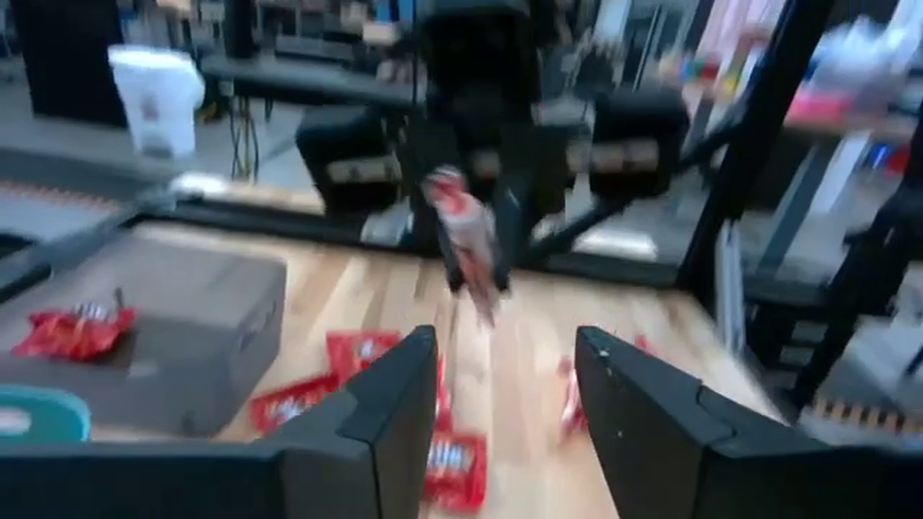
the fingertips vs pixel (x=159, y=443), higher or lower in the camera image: higher
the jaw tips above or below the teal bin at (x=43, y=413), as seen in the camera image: above
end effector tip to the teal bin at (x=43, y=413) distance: 11.1 in
